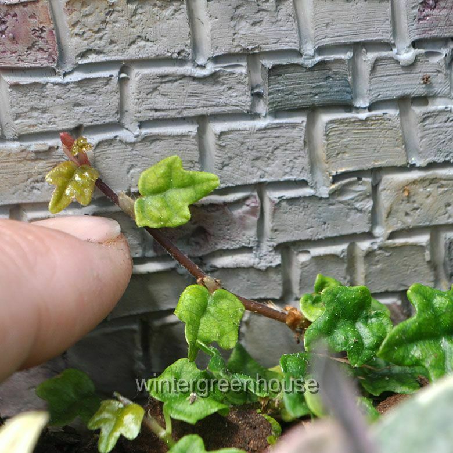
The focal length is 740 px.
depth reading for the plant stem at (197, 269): 11.3 centimeters
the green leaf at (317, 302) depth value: 10.9 centimeters
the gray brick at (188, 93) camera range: 11.1 centimeters
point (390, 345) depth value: 9.4 centimeters
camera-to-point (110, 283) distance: 10.4 centimeters
